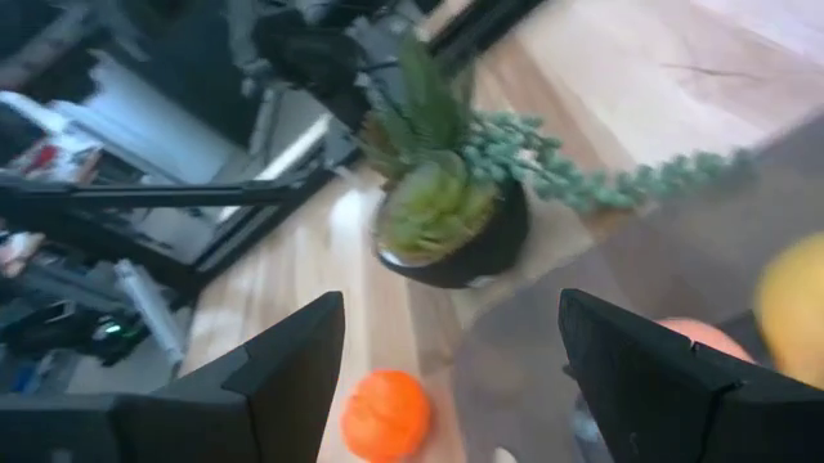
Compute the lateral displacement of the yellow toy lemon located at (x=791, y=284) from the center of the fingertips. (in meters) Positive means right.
0.112
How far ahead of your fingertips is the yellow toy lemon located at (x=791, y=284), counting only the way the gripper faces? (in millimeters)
25
